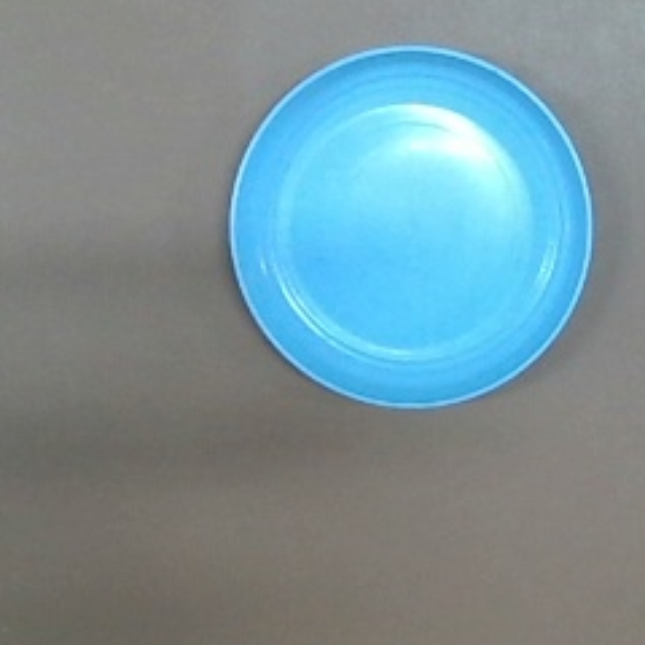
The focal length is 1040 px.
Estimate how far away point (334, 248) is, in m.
0.584
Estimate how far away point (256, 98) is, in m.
0.577
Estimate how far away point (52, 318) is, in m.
0.606
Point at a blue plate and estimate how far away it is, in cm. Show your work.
Pixel: (407, 194)
Edge pixels: (411, 47), (411, 407)
Span in pixels = 407 - 47 = 360 px
Real span: about 19.8 cm
Depth = focal length * real span / span in pixels = 1040 * 19.8 / 360 = 57.2 cm
